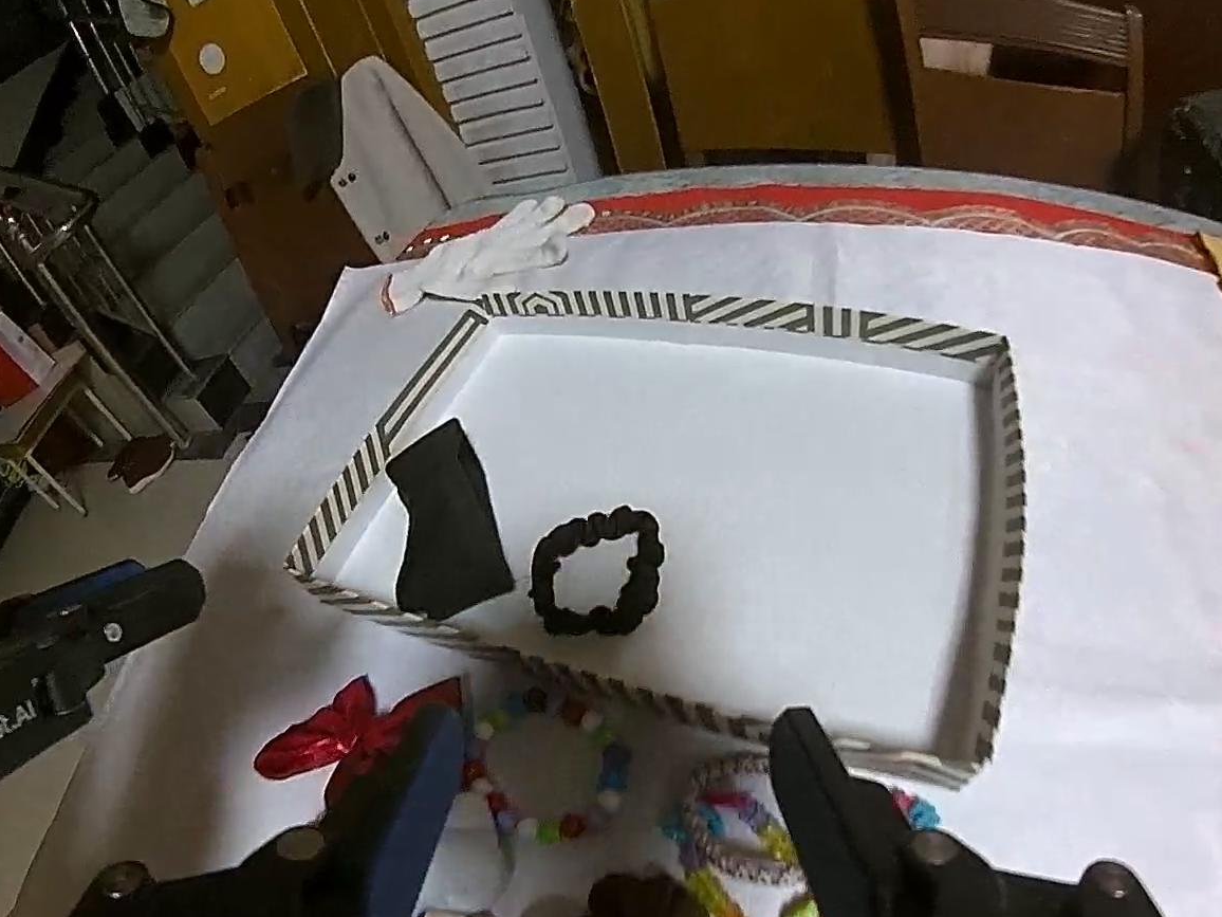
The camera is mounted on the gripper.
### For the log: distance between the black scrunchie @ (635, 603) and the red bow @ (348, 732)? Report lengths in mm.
137 millimetres

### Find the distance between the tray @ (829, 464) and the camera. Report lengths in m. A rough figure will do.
0.30 metres

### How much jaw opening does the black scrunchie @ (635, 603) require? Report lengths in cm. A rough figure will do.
6 centimetres

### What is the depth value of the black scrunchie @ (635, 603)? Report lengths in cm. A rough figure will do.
27 centimetres

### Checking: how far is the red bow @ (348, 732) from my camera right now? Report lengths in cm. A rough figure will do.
26 centimetres

